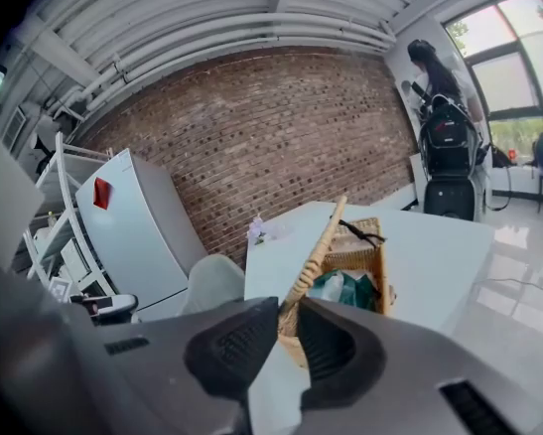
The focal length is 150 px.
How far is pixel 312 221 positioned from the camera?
0.79 meters

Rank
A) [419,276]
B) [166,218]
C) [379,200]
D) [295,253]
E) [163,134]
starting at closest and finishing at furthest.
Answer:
[419,276], [295,253], [166,218], [163,134], [379,200]

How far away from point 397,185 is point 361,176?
2.312ft

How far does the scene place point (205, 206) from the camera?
134.4 cm

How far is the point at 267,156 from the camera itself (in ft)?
4.50

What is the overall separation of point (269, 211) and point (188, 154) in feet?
3.04

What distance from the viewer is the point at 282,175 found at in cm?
141.6

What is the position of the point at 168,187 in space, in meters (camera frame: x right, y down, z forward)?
(-0.817, -0.239, 1.077)

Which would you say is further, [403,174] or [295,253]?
[403,174]

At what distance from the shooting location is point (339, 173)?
4.935ft

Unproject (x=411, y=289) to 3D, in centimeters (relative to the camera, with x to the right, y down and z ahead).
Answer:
(25.0, 13.2, 18.7)

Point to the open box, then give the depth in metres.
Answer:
(368, 259), 0.228 metres

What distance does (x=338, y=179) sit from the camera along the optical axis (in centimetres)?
151.0

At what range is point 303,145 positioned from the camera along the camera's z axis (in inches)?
55.43

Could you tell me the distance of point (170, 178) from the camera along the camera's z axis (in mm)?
1180

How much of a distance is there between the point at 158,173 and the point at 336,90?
199.8cm

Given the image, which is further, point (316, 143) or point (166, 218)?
point (316, 143)

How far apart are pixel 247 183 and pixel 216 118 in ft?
2.26
